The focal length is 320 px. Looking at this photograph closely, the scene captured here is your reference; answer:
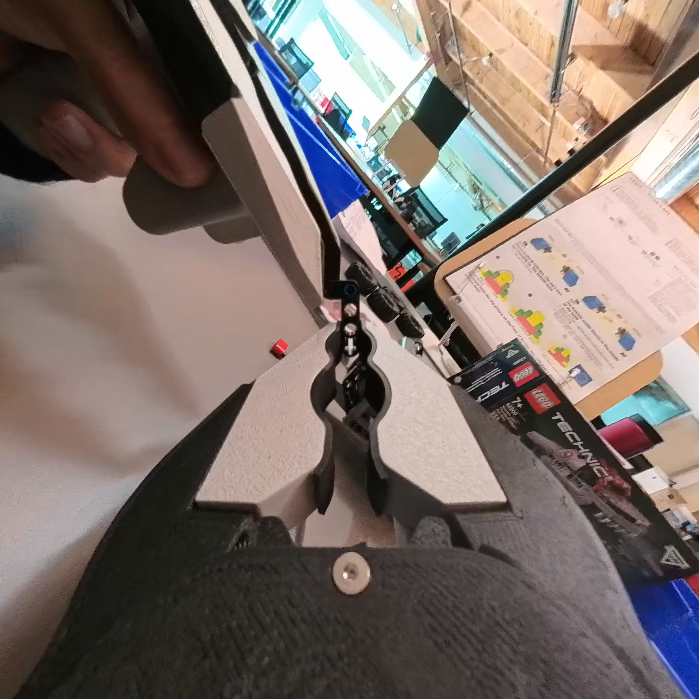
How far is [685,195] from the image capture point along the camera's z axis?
3.93 meters

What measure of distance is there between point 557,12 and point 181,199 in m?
5.69

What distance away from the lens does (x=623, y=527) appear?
0.37 m

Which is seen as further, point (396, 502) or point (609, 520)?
point (609, 520)

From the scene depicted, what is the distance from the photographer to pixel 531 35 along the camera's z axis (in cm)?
452.8

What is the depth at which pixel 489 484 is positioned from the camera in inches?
2.61

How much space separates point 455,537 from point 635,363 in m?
0.61

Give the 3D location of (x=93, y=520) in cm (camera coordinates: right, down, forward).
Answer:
(-8.7, 5.8, 10.7)

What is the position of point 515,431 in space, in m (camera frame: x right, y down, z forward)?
(0.214, 0.106, 0.406)

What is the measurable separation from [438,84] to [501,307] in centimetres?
185.4

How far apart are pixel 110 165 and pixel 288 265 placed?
3.50 inches

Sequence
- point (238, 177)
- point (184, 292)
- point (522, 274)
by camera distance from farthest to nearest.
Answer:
point (522, 274), point (184, 292), point (238, 177)

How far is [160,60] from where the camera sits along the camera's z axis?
0.09m

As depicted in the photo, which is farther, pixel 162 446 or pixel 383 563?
pixel 162 446

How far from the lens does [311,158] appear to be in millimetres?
397

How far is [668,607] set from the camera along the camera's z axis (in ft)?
1.14

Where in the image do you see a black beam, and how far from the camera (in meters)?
(350, 322), 0.131 meters

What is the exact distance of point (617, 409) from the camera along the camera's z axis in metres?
4.95
